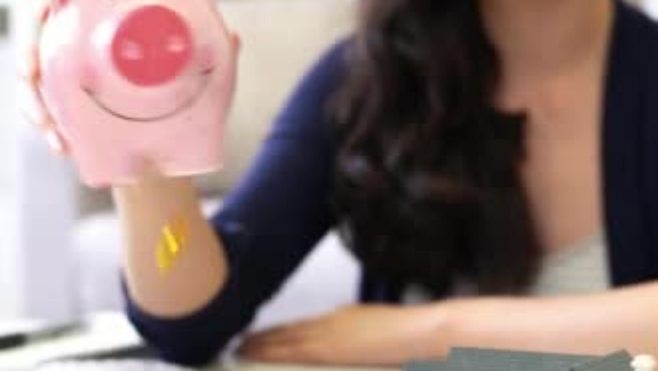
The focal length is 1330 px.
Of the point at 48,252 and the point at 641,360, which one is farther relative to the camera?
the point at 48,252

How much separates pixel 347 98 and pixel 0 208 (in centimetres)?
166

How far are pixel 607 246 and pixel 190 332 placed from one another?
42cm

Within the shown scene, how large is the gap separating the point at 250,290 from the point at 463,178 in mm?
235

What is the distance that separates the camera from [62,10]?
2.23ft

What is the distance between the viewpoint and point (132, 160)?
71 centimetres

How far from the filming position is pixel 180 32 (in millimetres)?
659

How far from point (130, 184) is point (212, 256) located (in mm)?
232

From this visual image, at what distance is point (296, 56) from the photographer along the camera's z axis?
2.44m

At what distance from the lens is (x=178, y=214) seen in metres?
0.90

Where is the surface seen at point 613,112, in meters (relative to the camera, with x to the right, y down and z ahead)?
(0.26, -0.07, 1.22)

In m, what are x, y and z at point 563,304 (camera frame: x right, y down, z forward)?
(0.17, 0.09, 0.98)

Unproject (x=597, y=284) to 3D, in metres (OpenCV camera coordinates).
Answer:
(0.24, 0.09, 1.21)

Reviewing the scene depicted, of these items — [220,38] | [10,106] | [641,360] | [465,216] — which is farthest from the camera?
[10,106]

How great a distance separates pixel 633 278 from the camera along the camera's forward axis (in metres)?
1.20

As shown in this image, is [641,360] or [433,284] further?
[433,284]

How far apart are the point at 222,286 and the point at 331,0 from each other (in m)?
1.55

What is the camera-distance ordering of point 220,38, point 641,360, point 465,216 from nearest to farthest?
point 641,360 < point 220,38 < point 465,216

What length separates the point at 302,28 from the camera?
2.46 metres

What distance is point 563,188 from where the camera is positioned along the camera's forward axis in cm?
124

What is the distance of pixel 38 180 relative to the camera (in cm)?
230

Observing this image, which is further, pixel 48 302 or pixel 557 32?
pixel 48 302

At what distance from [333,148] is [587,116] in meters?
0.24
